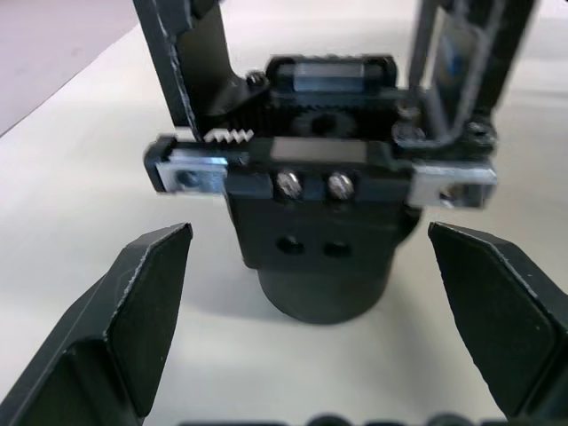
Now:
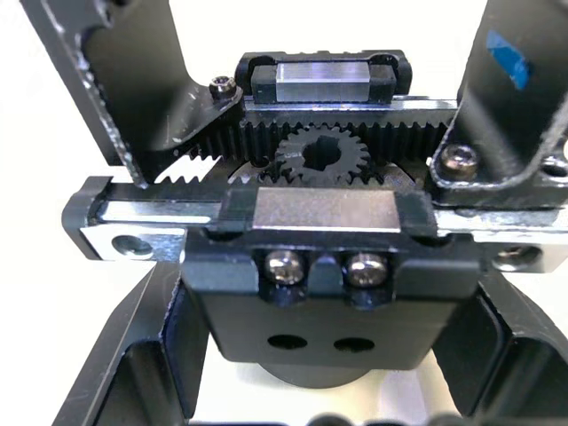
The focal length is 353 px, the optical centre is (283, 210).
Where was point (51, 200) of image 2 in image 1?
[102, 172]
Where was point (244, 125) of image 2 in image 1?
[269, 107]
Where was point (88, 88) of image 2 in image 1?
[174, 67]
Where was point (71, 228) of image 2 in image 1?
[149, 165]
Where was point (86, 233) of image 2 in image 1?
[158, 168]
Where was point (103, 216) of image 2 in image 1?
[171, 158]
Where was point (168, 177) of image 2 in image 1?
[215, 139]
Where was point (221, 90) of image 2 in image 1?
[254, 80]
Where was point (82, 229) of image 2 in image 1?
[157, 164]
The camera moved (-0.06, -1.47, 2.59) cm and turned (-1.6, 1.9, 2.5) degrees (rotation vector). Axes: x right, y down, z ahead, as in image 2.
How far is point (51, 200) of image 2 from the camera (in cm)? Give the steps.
Match in image 1: (102, 172)
Lens distortion: small
With the camera's turn undone = (102, 172) rotated by (1.6, -1.9, -2.5) degrees = (85, 170)
Shift in x = 85 - 51 = 34 px
Pixels from centre = 85 - 283 = -198 px
Depth = (focal length * move right - pixels from centre * move ahead) / shift = (353 * (-0.06) - (-198) * 2.59) / 34 = (-21.18 - (-512.82)) / 34 = 491.64 / 34 = 14.5 cm
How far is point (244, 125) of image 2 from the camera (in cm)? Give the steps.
Match in image 1: (269, 107)
Lens distortion: small
With the camera's turn undone = (269, 107) rotated by (1.6, -1.9, -2.5) degrees = (252, 97)
Shift in y = 97 - 125 = -28 px
Pixels from centre = 97 - 210 = -113 px
Depth = (focal length * move down - pixels from centre * move ahead) / shift = (353 * (-1.47) - (-113) * 2.59) / (-28) = (-518.91 - (-292.67)) / (-28) = -226.24 / (-28) = 8.1 cm
